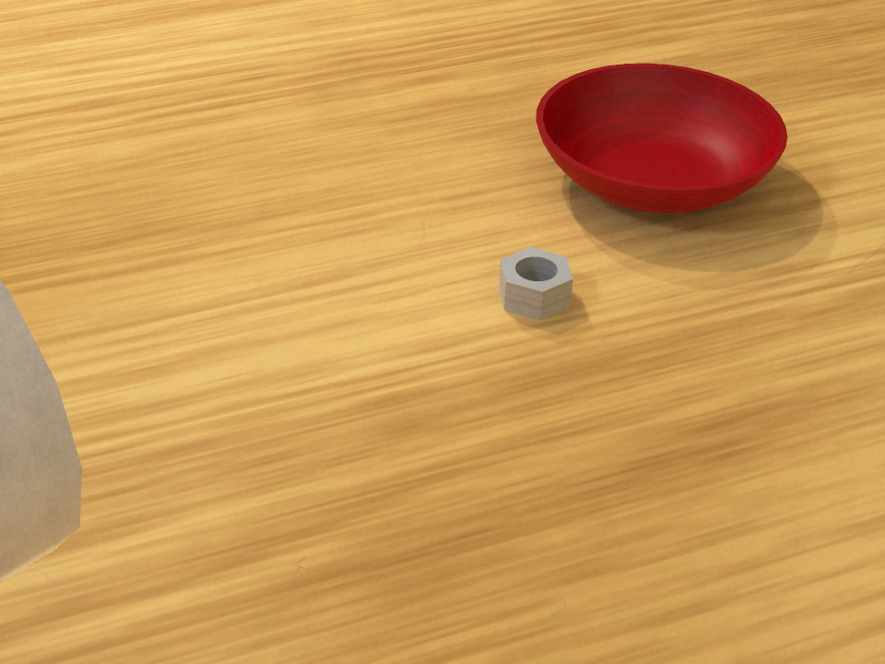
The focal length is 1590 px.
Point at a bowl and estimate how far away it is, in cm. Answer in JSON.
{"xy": [660, 136], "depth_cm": 70.6}
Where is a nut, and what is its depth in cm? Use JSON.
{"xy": [535, 283], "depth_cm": 59.9}
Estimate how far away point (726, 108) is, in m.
0.70
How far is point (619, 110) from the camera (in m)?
0.71
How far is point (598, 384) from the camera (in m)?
0.57
